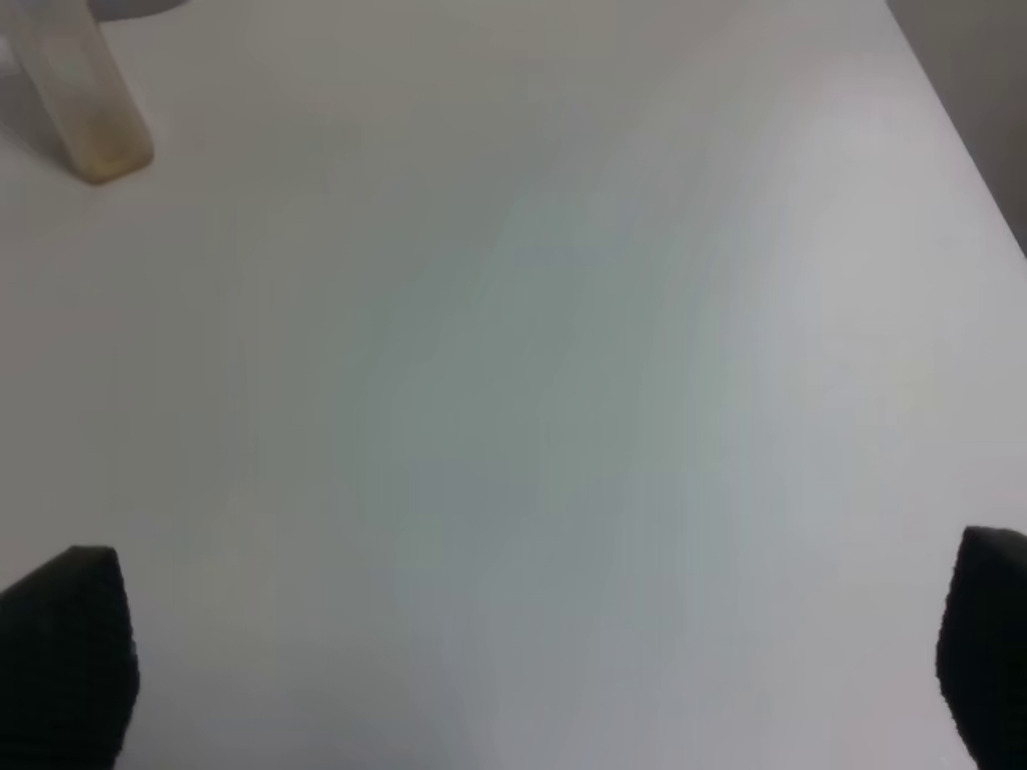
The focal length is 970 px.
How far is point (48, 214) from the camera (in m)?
0.545
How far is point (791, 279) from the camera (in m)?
0.519
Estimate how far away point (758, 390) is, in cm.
47.3
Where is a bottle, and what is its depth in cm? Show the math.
Location: (55, 39)
Endpoints: (41, 98), (114, 63)
Size in pixels = sqrt((114 - 41)^2 + (98 - 63)^2) = 81 px
True size: about 4.1 cm
Distance = focal length * true size / size in pixels = 970 * 4.1 / 81 = 49.1 cm
